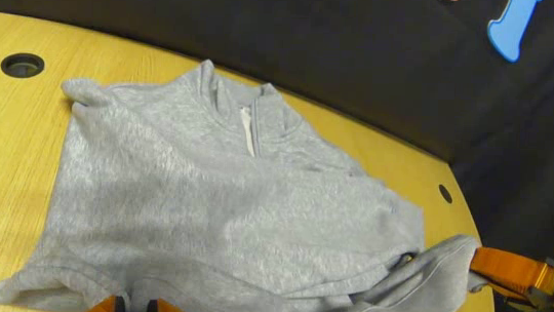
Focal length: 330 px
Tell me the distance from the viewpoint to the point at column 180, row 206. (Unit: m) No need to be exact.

0.23 m

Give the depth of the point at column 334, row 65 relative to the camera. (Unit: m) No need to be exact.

0.50 m

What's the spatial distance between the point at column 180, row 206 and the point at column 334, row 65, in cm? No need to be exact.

38 cm

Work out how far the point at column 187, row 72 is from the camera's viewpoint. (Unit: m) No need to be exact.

0.40 m

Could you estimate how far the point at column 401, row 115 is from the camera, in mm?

600 mm

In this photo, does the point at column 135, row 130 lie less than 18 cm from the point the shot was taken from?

no

